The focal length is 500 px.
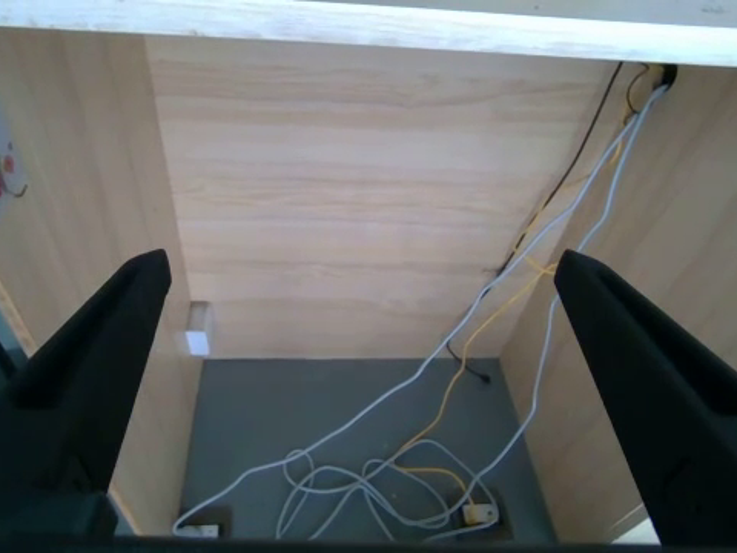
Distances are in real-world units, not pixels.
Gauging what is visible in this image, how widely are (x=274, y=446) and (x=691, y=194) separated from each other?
2.759 feet

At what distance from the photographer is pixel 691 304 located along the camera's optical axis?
73.9 centimetres

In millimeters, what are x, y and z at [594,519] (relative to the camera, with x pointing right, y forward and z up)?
(389, 928, -422)

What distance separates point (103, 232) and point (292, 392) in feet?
2.228

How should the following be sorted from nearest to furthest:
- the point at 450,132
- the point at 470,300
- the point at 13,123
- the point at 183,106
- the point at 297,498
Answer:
the point at 13,123 → the point at 183,106 → the point at 450,132 → the point at 297,498 → the point at 470,300

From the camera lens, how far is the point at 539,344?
1099 mm

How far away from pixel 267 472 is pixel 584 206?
0.776 m

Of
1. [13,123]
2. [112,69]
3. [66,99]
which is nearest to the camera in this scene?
[13,123]

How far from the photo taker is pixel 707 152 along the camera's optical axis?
71.9cm

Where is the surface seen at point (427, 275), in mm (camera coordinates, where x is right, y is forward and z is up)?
(117, 1056, -3)

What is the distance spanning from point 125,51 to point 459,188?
55.2cm

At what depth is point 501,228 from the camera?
0.990m

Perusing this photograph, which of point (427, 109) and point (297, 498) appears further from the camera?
point (297, 498)

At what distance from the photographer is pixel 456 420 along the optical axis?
45.47 inches

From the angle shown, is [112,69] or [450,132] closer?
[112,69]

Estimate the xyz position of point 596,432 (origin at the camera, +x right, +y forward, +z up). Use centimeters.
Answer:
(38.9, 92.6, -27.0)

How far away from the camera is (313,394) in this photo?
1151 millimetres

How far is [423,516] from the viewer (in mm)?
1017

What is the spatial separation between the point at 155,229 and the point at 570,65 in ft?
2.119

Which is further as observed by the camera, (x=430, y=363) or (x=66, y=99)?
(x=430, y=363)

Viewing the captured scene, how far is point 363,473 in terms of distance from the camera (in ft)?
3.447

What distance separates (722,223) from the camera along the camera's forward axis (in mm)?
695

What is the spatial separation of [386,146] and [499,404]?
2.179 feet
